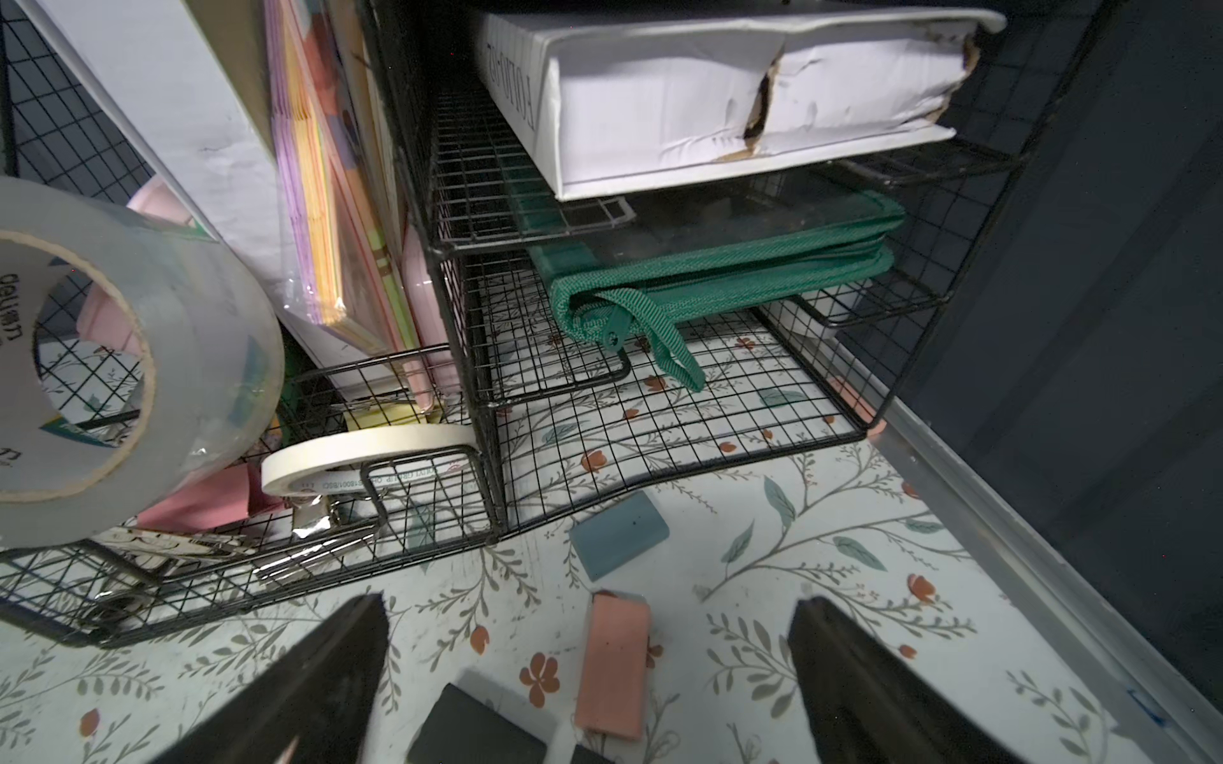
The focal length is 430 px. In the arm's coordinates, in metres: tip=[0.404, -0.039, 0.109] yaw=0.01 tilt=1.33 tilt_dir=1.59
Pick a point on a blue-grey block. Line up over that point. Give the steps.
Blue-grey block: pixel (619, 535)
Where the gripper would land: (602, 733)
Gap right in the picture: about 0.009 m
Gap up in the picture: about 0.073 m
Picture right, in the arm's axes = (cos(yaw), sin(yaw)) = (cos(0.01), sin(0.01)) = (1.000, 0.010)
Picture up, in the arm's axes = (-sin(yaw), cos(yaw)) = (-0.010, 1.000)
Move = gap right * picture right + gap up * picture up = 0.009 * (1.000, 0.010) + 0.073 * (-0.010, 1.000) = (0.008, 0.073) m
Goal = tip + move = (0.404, -0.039) + (0.008, 0.073) = (0.412, 0.034) m
Length of the move = sqrt(0.008^2 + 0.073^2) = 0.073 m
Lined up before the move (within 0.02 m)? 0.073 >= 0.02, so no
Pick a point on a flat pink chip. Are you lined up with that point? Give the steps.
Flat pink chip: pixel (612, 661)
Where the gripper would land: (602, 733)
Gap right in the picture: about 0.004 m
Gap up in the picture: about 0.022 m
Picture right, in the arm's axes = (cos(yaw), sin(yaw)) = (cos(0.01), sin(0.01)) = (1.000, 0.010)
Picture up, in the arm's axes = (-sin(yaw), cos(yaw)) = (-0.010, 1.000)
Move = gap right * picture right + gap up * picture up = 0.004 * (1.000, 0.010) + 0.022 * (-0.010, 1.000) = (0.004, 0.022) m
Goal = tip + move = (0.404, -0.039) + (0.004, 0.022) = (0.408, -0.017) m
Length of the move = sqrt(0.004^2 + 0.022^2) = 0.022 m
Lined up (within 0.02 m)? 0.022 >= 0.02, so no
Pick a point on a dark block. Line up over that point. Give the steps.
Dark block: pixel (471, 726)
Where the gripper would land: (602, 733)
Gap right in the picture: about -0.048 m
Gap up in the picture: about 0.002 m
Picture right, in the arm's axes = (cos(yaw), sin(yaw)) = (cos(0.01), sin(0.01)) = (1.000, 0.010)
Picture up, in the arm's axes = (-sin(yaw), cos(yaw)) = (-0.010, 1.000)
Move = gap right * picture right + gap up * picture up = -0.048 * (1.000, 0.010) + 0.002 * (-0.010, 1.000) = (-0.048, 0.002) m
Goal = tip + move = (0.404, -0.039) + (-0.048, 0.002) = (0.356, -0.037) m
Length of the move = sqrt((-0.048)^2 + 0.002^2) = 0.048 m
Lined up before the move (within 0.02 m)? 0.048 >= 0.02, so no
